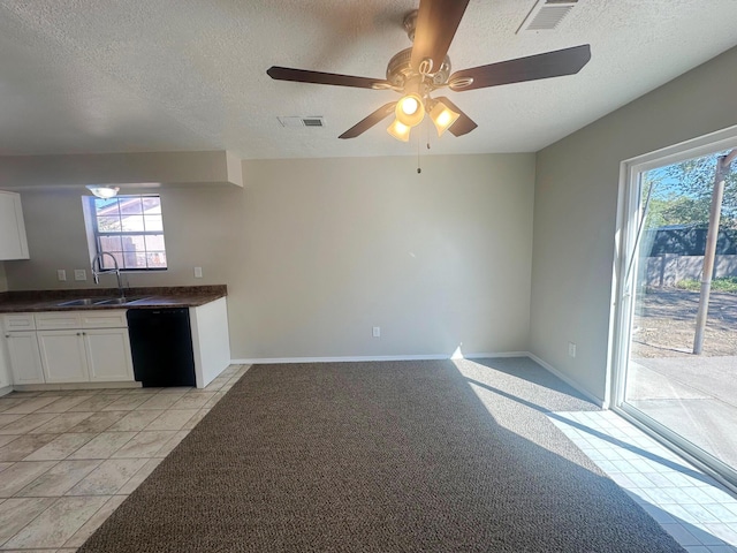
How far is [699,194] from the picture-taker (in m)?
1.93

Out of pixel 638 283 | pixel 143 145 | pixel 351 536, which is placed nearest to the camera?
pixel 351 536

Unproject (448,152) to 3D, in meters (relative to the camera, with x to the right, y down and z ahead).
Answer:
(0.92, -1.42, 3.36)

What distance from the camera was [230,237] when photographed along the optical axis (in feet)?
11.6

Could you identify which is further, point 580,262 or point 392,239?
point 392,239

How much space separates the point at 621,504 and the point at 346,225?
315cm

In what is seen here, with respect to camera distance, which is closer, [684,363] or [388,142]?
[684,363]

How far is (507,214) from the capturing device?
11.5ft

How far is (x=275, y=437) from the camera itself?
2.28 meters

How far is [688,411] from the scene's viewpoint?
207 centimetres

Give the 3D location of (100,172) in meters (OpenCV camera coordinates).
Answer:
(-2.76, -1.07, 3.03)

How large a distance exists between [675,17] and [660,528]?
250cm

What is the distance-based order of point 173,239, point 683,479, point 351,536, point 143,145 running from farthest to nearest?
point 173,239 > point 143,145 > point 683,479 > point 351,536

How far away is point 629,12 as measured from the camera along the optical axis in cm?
132

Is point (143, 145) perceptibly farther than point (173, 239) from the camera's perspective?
No

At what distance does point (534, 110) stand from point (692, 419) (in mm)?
2495

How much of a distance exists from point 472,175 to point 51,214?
4.98 meters

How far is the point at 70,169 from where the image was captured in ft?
9.94

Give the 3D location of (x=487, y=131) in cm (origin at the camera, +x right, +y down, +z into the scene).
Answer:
(111, -135, 274)

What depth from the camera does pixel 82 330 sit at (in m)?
3.00

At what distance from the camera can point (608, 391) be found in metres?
2.55

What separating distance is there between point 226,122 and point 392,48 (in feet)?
5.09

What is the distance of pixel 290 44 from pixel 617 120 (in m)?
2.51
